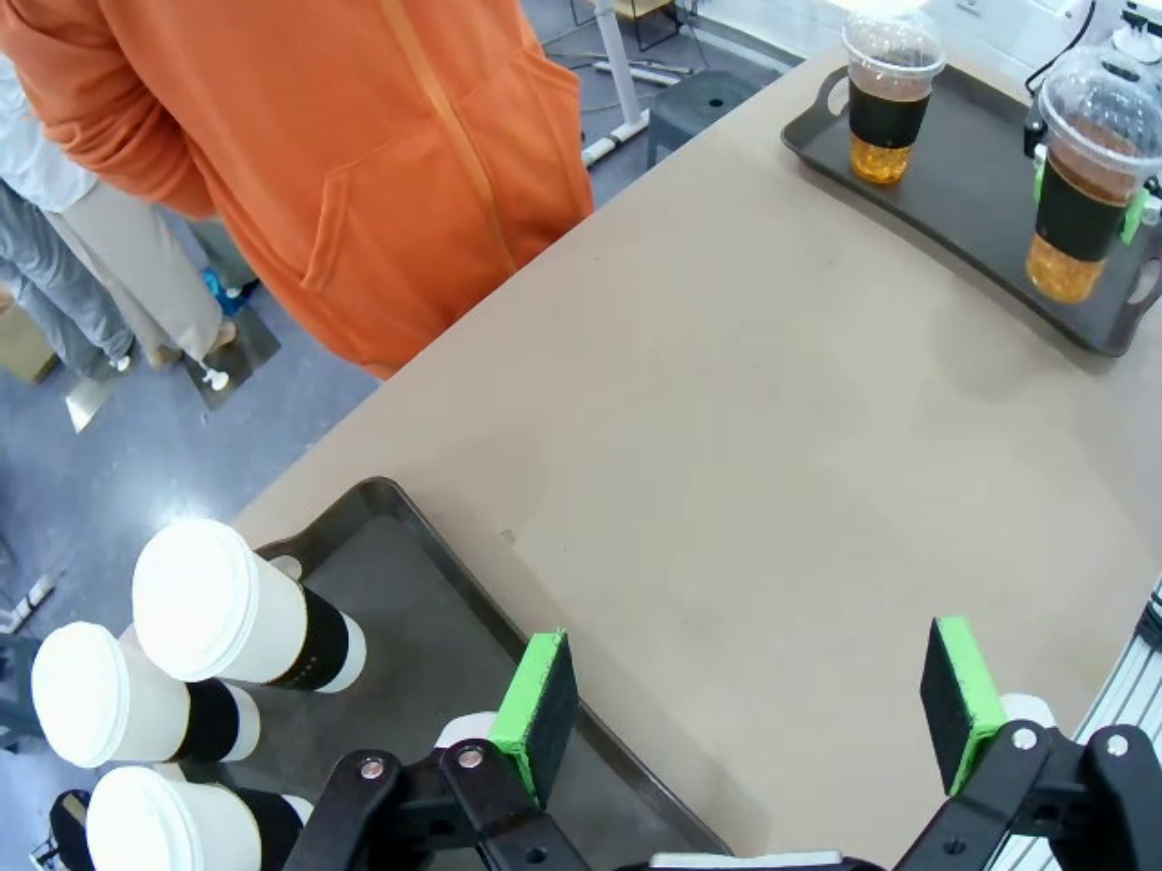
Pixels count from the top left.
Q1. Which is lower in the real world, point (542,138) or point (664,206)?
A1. It's point (664,206).

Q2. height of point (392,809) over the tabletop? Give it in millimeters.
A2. It's 340 millimetres up.

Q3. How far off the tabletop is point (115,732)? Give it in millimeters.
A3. Its height is 165 millimetres.

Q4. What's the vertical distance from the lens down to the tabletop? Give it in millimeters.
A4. The camera is at 442 millimetres.

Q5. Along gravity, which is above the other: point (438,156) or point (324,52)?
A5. Point (324,52) is higher.

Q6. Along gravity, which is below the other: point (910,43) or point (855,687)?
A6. Point (855,687) is lower.

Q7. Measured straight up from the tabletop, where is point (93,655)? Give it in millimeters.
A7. Its height is 176 millimetres.

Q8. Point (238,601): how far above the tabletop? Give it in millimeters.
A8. Its height is 169 millimetres.

